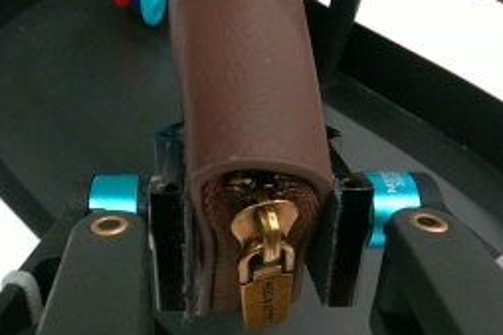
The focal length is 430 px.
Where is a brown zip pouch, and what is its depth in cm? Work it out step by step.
Location: (254, 135)
Opposite edges: (184, 139), (324, 127)
Size in the image = √((324 - 184)² + (139 - 127)²) = 141 px
Physical size ≈ 3.0 cm
Distance from the camera = focal length × physical size / size in the image = 430 × 3.0 / 141 = 9.1 cm
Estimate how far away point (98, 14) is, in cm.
23.0
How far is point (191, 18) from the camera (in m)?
0.101
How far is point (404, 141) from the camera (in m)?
0.188
